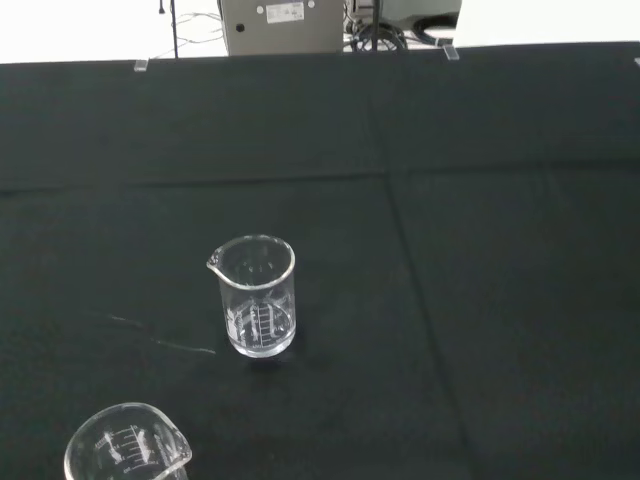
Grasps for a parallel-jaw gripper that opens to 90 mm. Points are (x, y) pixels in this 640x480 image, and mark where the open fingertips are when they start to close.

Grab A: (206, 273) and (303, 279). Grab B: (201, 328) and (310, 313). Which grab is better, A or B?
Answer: A

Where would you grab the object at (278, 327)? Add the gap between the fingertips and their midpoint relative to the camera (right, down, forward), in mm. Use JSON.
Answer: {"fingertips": [[201, 290], [304, 278]], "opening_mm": 90, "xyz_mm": [-61, 38, 537]}

